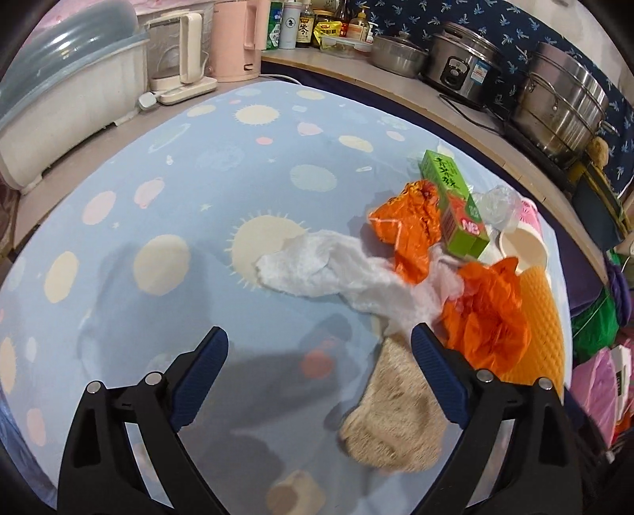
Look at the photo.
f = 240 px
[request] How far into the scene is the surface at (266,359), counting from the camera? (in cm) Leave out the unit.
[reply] 13.6
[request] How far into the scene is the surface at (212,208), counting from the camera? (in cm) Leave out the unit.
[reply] 19.1
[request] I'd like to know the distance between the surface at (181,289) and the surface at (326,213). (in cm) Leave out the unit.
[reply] 13.2
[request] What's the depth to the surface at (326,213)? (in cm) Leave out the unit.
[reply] 20.9
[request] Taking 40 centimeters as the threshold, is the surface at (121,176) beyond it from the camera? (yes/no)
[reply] no
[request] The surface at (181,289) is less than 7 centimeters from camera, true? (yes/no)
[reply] no
